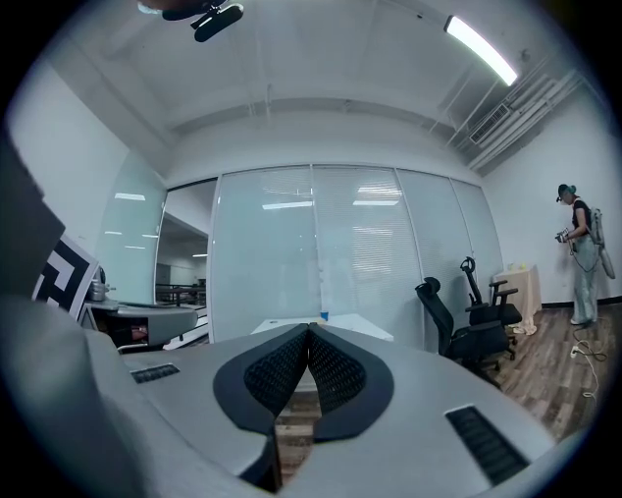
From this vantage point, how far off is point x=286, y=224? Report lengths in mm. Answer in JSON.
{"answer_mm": 1396}
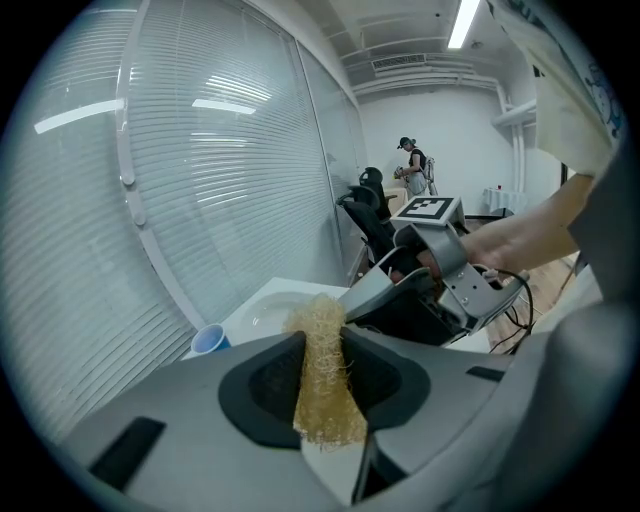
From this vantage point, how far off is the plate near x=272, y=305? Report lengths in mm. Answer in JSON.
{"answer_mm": 394}
